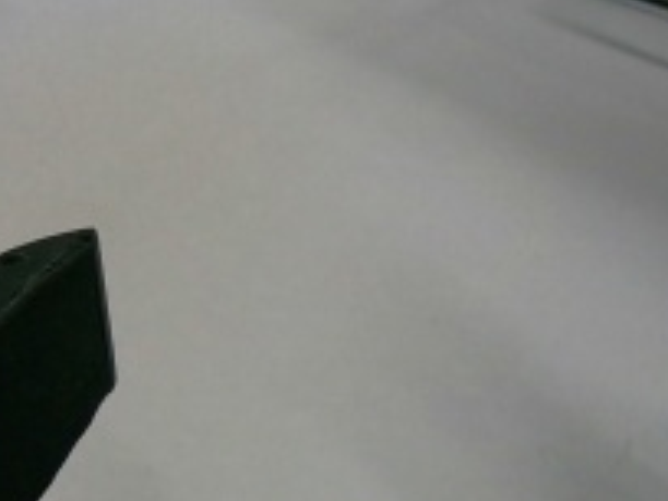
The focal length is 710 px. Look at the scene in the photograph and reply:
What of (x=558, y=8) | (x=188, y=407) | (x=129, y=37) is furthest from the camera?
(x=129, y=37)

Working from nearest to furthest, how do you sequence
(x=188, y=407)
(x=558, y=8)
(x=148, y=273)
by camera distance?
1. (x=188, y=407)
2. (x=148, y=273)
3. (x=558, y=8)

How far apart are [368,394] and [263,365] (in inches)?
1.12

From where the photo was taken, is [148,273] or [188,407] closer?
[188,407]

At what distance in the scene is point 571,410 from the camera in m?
0.155

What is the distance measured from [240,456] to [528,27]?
0.162m

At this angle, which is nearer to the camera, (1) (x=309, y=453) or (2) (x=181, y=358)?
(1) (x=309, y=453)

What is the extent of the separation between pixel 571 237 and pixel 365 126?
0.075m

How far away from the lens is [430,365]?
170mm

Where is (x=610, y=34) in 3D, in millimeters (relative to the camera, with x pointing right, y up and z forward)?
(89, 70, 219)

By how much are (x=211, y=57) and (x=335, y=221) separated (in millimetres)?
98

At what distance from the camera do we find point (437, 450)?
0.158 m

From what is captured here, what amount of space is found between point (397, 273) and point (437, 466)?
0.052 m

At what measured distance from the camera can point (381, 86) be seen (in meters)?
0.230

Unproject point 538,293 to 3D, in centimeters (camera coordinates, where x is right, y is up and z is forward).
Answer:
(5.1, -1.0, 17.3)

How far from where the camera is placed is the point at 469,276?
7.12 inches

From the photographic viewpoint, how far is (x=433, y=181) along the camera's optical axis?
0.662 feet

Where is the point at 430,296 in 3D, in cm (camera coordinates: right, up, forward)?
(2.5, -1.1, 18.0)

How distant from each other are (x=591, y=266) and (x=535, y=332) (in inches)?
0.91

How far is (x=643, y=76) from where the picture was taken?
206 mm

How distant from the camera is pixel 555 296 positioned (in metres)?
0.172

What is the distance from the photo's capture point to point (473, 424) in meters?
0.159

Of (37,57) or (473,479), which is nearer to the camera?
(473,479)
